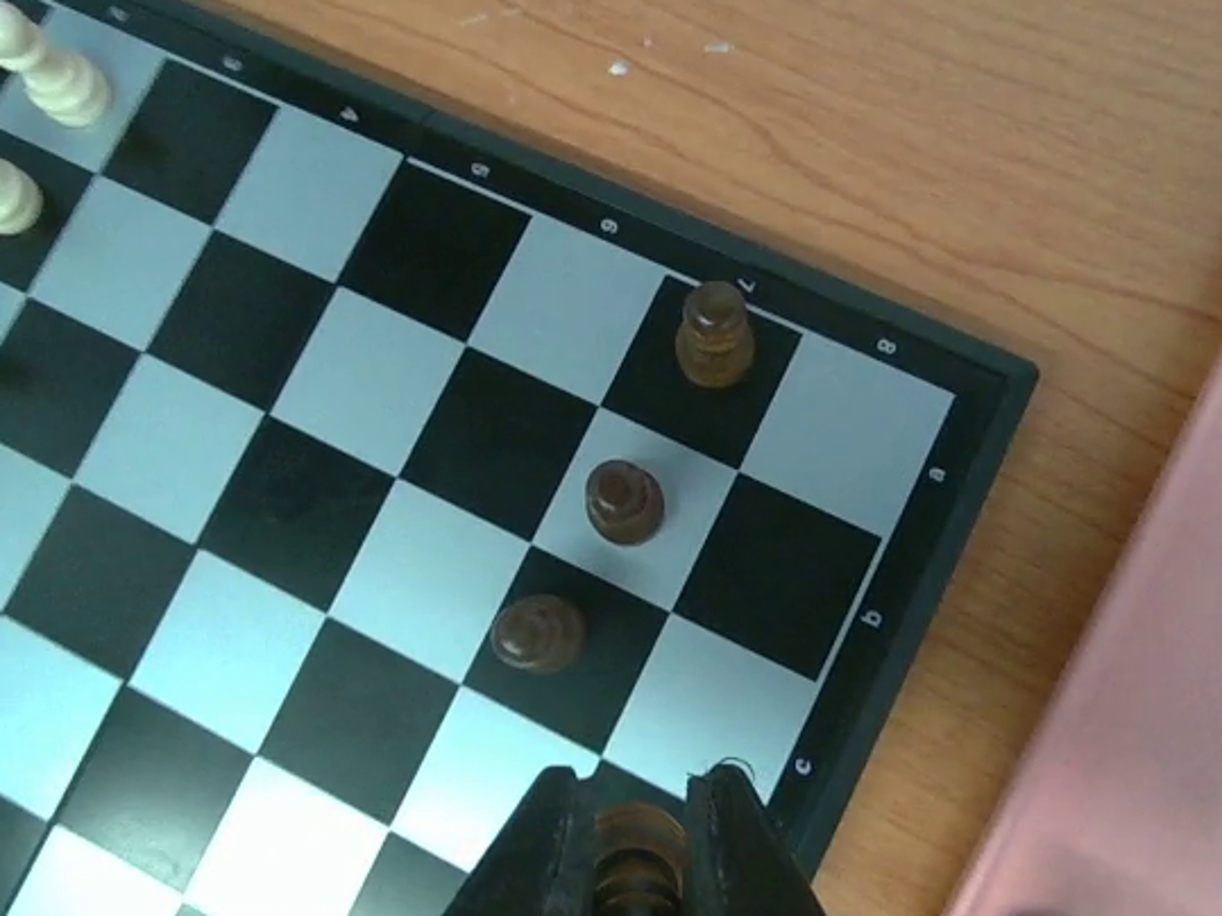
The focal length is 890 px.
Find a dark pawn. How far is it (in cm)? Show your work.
Position in the image: (536, 635)
Endpoints: (537, 597), (537, 672)
Size in pixels = 672 − 597 = 75 px
True size ≈ 1.3 cm
Distance = focal length × true size / size in pixels = 890 × 1.3 / 75 = 15.4 cm
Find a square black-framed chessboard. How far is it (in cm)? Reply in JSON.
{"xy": [314, 345], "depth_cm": 19.0}
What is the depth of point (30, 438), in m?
0.192
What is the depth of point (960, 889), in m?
0.171
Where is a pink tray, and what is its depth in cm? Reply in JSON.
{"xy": [1175, 824], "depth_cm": 17.9}
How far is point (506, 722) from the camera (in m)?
0.177
